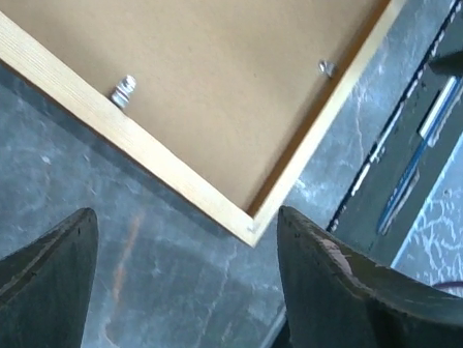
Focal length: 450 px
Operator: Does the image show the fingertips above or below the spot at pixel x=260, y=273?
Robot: above
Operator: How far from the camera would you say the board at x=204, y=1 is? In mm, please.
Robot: 229
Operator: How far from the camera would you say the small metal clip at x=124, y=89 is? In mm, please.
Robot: 213
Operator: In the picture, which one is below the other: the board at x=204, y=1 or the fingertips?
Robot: the fingertips
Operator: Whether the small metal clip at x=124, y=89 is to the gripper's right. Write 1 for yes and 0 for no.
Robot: 0
